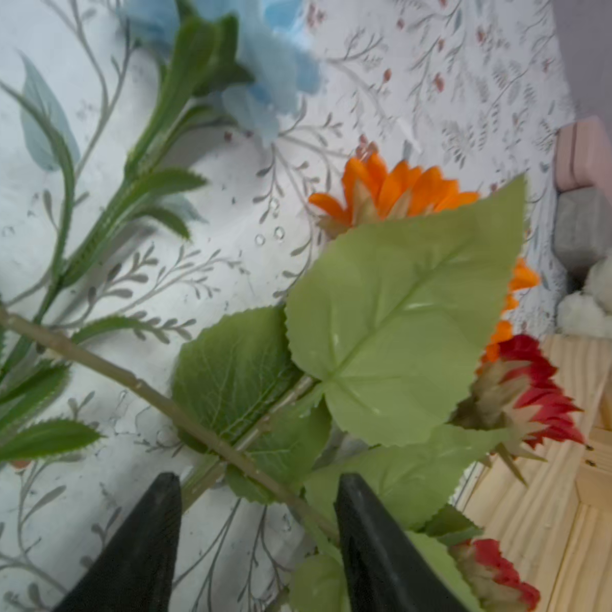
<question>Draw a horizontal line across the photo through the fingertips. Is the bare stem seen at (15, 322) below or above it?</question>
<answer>Above.</answer>
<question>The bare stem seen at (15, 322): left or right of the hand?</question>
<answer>Left.</answer>
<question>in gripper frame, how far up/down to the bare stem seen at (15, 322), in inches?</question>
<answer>Up 1.4 in.</answer>
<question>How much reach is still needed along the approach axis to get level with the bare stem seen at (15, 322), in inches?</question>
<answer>1.1 in.</answer>
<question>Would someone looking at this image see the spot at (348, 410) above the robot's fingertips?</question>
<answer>Yes.</answer>
